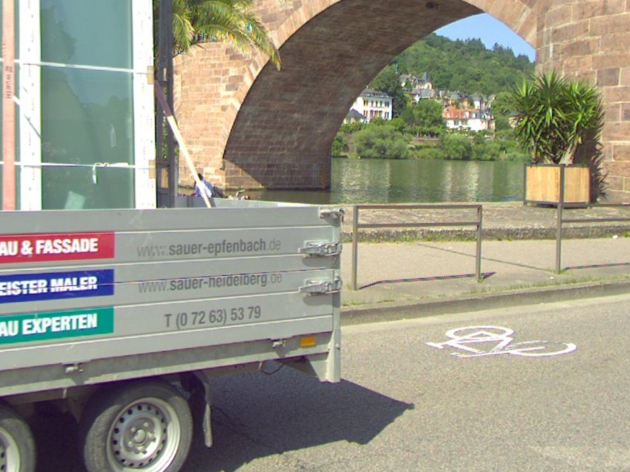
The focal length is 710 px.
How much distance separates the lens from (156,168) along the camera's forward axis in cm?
411

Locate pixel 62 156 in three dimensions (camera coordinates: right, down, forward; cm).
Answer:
(-133, -40, 356)

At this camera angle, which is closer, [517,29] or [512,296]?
[512,296]

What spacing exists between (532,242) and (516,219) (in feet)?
4.46

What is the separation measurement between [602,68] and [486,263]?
10.2 m

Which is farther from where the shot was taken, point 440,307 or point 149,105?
point 440,307

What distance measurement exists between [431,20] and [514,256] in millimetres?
29769

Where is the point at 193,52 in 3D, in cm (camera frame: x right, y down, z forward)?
(-78, -113, 442)

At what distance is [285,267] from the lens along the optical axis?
11.5ft

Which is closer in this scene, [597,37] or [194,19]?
[194,19]

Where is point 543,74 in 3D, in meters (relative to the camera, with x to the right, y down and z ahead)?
(5.13, -3.62, 17.42)

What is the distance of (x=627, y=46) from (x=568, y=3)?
1.96 metres

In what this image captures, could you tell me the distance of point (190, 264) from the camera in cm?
318

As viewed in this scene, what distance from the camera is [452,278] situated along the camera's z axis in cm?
881

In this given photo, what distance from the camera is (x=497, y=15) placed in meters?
26.1

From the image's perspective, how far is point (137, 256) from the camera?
2981 millimetres

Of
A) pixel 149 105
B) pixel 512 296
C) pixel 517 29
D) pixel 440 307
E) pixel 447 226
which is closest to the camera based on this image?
pixel 149 105

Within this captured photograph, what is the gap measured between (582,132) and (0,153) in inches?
681

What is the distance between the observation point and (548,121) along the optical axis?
17.6 meters

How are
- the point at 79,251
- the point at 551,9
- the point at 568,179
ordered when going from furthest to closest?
1. the point at 551,9
2. the point at 568,179
3. the point at 79,251

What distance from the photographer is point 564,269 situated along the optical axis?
31.8ft

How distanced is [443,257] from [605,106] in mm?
9918

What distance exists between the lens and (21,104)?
3663mm
